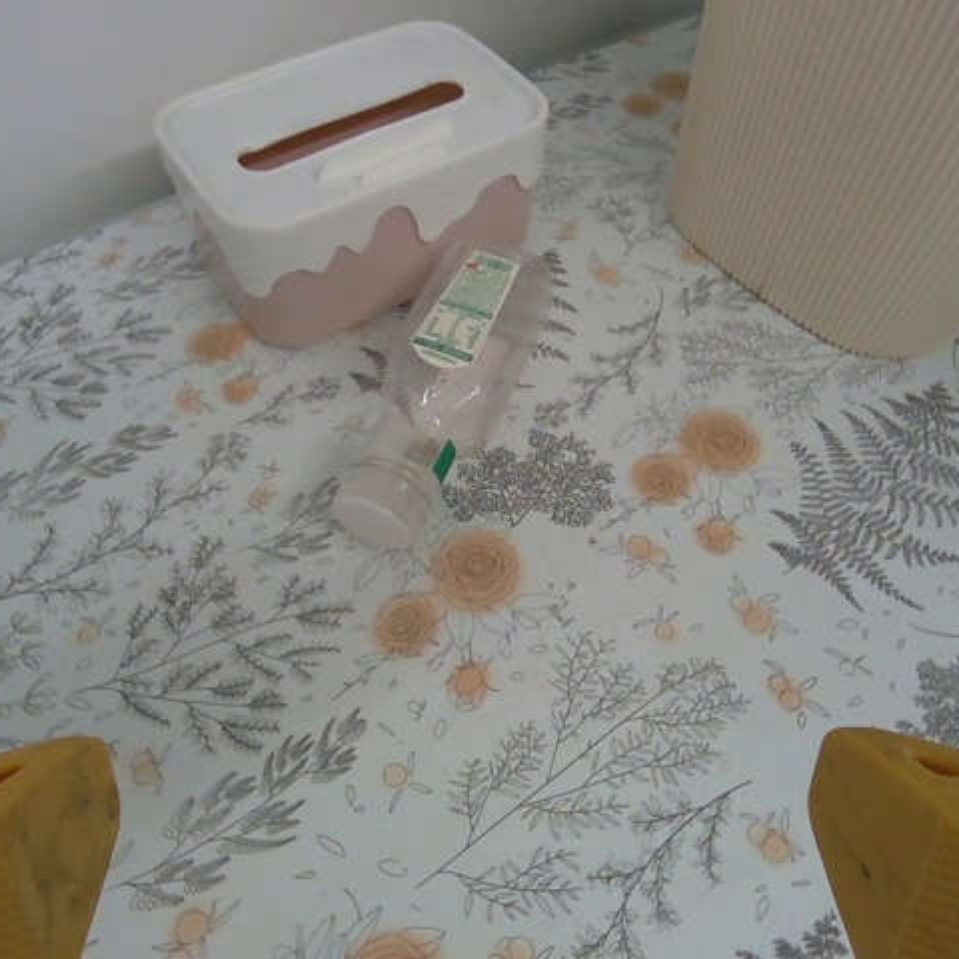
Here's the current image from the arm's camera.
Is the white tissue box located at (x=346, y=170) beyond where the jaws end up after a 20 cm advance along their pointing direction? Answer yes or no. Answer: yes
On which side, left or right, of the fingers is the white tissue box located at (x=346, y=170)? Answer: left
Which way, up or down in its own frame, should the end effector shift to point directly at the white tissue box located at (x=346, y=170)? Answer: up
